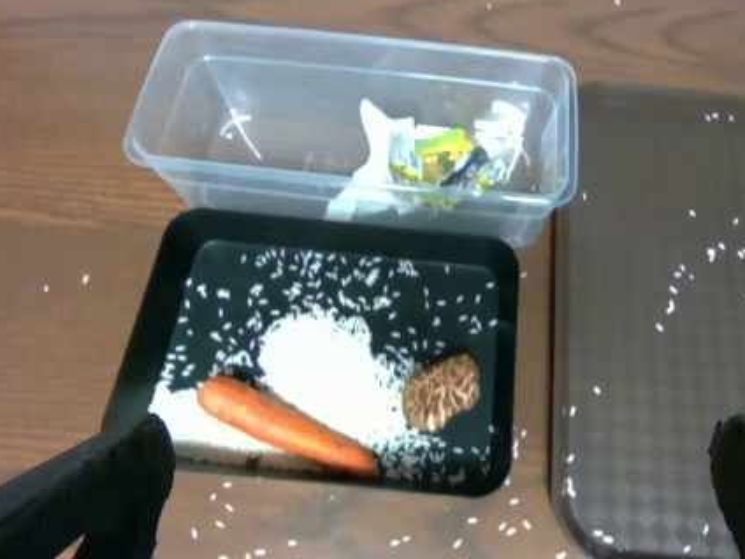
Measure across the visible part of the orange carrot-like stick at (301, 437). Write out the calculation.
Real size: about 13.5 cm
Endpoints: (202, 386), (375, 476)
Apparent size = sqrt((375 - 202)^2 + (476 - 386)^2) = 195 px
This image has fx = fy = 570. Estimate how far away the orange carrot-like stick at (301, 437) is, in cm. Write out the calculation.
Depth = focal length * real size / apparent size = 570 * 13.5 / 195 = 39.5 cm
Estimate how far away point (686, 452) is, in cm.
41.5
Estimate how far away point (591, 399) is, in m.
0.429
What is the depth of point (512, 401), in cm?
40.5
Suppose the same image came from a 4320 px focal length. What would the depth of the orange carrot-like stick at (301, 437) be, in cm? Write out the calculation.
Depth = focal length * real size / apparent size = 4320 * 13.5 / 195 = 299.1 cm
